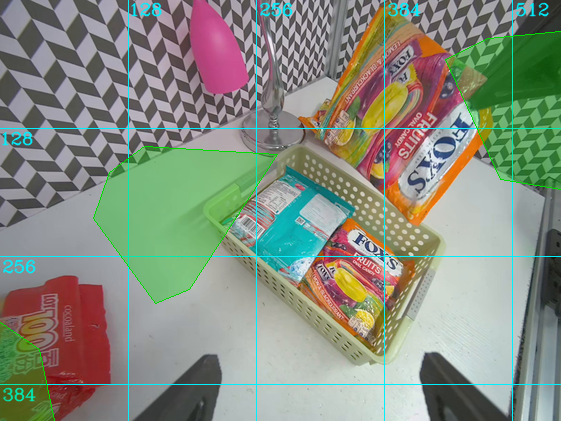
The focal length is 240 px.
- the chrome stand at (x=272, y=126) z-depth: 22 inches
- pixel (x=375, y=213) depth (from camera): 16 inches
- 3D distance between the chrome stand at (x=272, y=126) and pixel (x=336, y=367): 19 inches
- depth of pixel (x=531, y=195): 20 inches
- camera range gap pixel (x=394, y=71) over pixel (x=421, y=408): 8 inches
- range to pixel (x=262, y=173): 16 inches
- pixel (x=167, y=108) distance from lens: 20 inches
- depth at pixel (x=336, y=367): 12 inches
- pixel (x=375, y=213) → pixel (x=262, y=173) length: 8 inches
